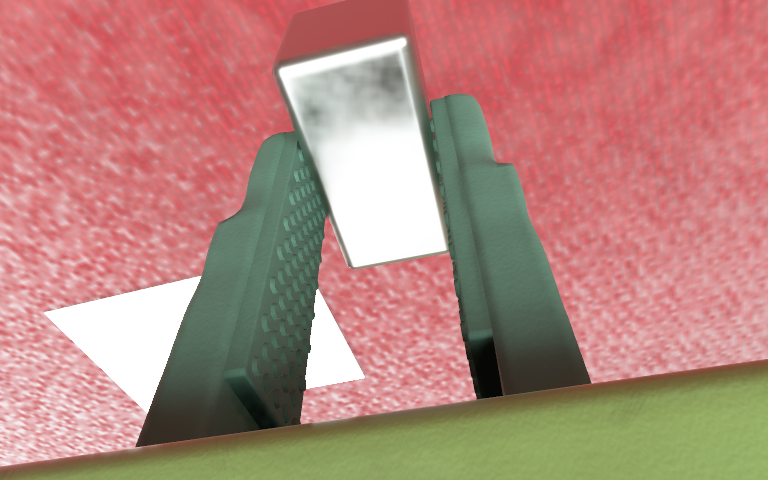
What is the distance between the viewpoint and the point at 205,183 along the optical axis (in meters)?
0.453

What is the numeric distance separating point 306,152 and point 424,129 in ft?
0.088

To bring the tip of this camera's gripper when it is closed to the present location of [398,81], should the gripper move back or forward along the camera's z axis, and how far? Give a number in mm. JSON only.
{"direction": "back", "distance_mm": 33}

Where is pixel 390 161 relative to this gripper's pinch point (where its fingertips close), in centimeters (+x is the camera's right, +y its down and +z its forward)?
(0.4, 1.2, -2.0)

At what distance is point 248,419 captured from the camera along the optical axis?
81 millimetres

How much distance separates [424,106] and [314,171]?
0.096ft

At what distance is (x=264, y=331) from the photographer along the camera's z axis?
8.4 centimetres

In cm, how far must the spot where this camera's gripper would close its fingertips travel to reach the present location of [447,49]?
26.4

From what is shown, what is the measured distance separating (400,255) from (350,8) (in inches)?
2.40

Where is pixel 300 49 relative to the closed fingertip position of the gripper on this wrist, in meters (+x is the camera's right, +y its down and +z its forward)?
(-0.015, -0.009, -0.032)

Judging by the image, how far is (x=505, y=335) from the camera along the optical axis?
0.223 ft

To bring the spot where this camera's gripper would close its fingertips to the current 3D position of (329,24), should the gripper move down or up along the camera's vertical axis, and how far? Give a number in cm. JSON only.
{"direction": "up", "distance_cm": 1.8}

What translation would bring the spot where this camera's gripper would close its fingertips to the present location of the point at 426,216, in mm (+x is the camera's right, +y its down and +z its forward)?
(13, 24, -10)

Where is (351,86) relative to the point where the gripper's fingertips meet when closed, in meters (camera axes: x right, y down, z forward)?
(-0.004, -0.002, -0.032)

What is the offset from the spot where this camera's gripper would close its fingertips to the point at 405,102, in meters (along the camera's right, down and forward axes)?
(0.007, 0.001, -0.030)

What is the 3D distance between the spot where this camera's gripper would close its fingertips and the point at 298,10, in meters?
0.259

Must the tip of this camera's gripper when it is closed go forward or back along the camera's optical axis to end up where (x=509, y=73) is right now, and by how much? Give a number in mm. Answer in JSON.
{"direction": "forward", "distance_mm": 249}

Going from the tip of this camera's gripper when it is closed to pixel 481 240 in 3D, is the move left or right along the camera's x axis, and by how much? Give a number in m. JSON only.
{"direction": "right", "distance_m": 0.017}

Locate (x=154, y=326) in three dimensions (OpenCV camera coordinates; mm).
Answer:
(-239, 90, 564)

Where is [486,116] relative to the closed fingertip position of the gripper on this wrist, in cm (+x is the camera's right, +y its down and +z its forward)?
(8.1, -6.5, 27.1)
